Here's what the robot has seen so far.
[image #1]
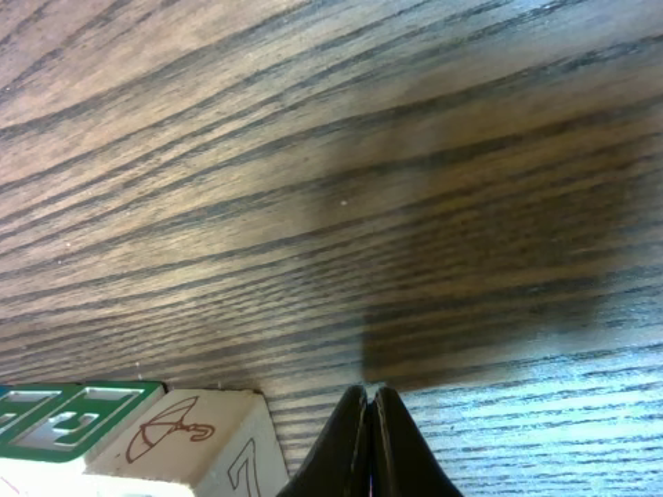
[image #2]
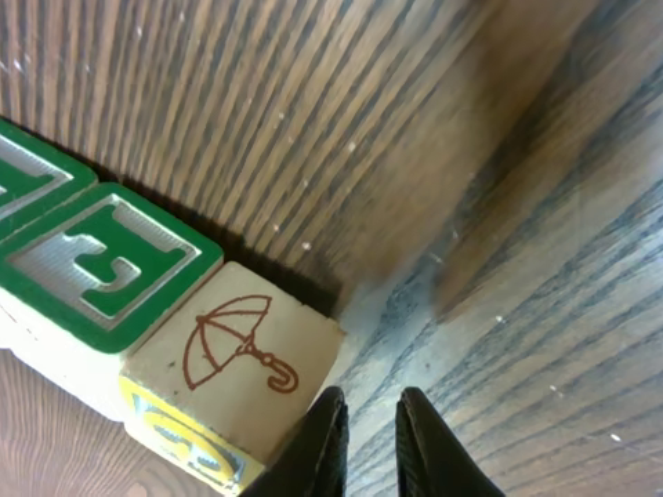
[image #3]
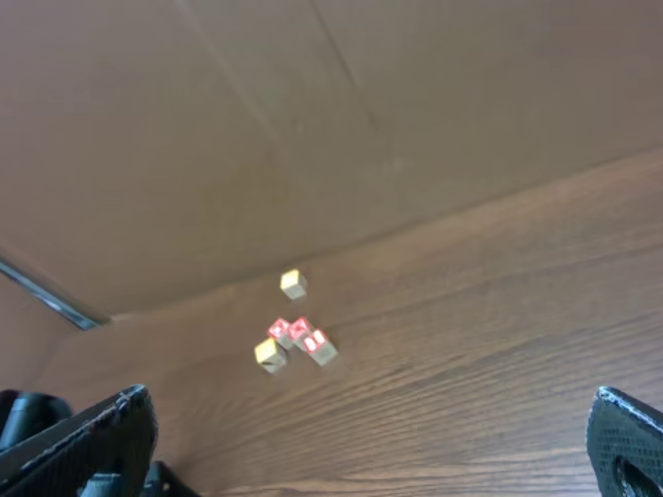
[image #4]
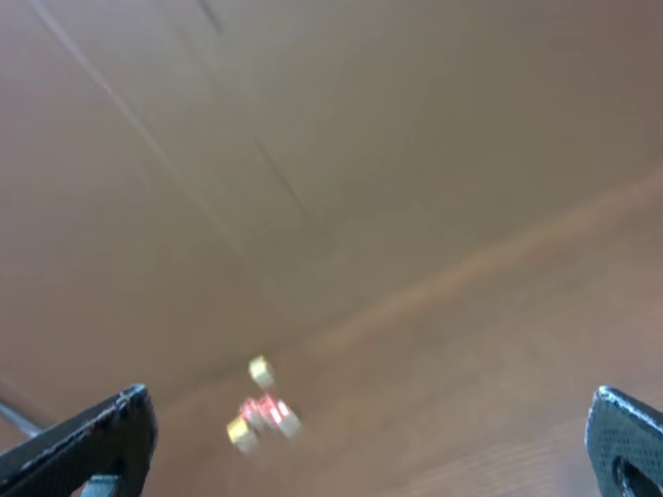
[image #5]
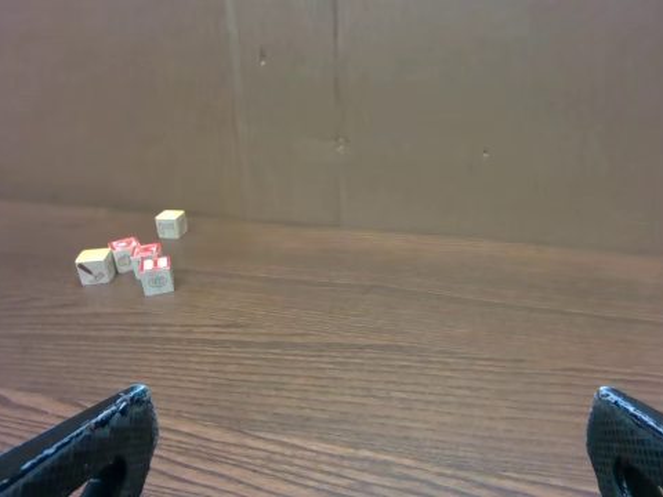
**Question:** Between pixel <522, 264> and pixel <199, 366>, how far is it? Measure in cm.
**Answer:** 38.0 cm

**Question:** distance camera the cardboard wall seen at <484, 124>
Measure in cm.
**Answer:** 53.8 cm

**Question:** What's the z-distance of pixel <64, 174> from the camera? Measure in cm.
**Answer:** 76.7 cm

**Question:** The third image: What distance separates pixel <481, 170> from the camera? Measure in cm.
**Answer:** 62.4 cm

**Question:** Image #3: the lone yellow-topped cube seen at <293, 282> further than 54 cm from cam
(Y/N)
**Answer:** Y

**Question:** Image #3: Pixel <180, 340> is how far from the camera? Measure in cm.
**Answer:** 83.3 cm

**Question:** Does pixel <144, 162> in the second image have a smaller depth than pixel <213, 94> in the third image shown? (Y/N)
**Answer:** Y

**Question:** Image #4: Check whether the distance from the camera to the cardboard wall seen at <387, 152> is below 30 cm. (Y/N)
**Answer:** N

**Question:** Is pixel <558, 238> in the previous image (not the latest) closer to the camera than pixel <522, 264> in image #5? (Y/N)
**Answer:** N

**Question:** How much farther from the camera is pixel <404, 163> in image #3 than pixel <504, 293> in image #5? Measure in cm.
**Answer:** 16.4 cm

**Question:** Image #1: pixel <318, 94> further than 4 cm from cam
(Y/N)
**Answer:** Y

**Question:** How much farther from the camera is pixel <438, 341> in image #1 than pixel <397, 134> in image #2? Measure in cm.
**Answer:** 2.4 cm

